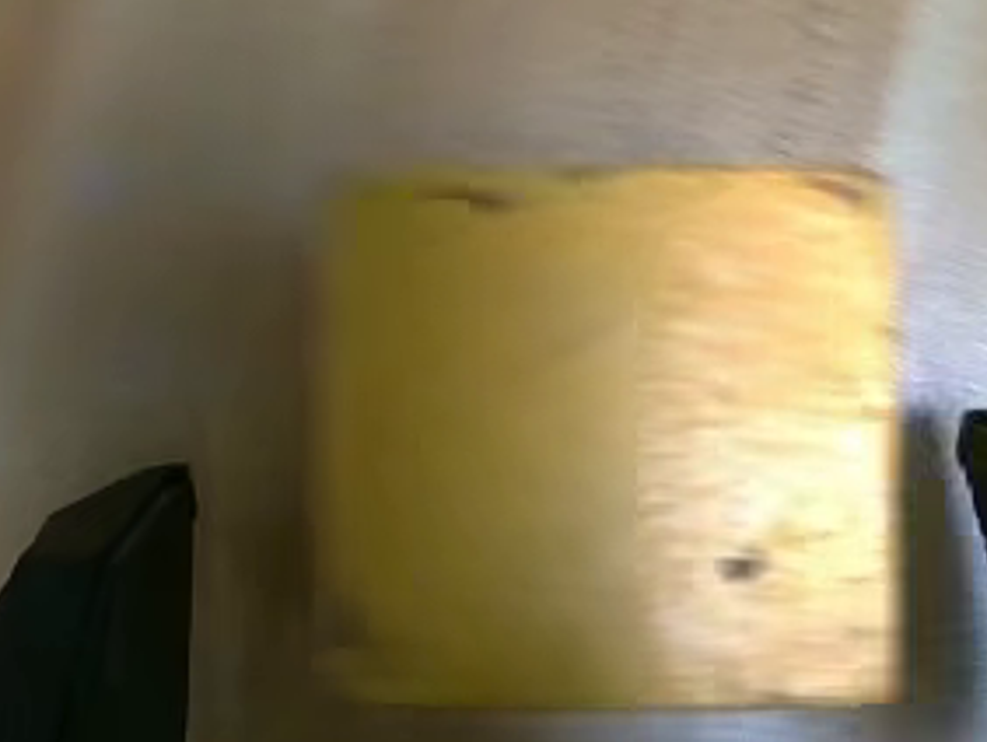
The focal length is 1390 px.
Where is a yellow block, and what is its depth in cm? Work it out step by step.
Location: (603, 491)
Endpoints: (323, 439), (894, 439)
Apparent size = 894 - 323 = 571 px
Actual size: about 4.2 cm
Distance = focal length * actual size / apparent size = 1390 * 4.2 / 571 = 10.2 cm
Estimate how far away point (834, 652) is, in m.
0.10
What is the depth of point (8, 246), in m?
0.14
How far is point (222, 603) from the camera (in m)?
0.13
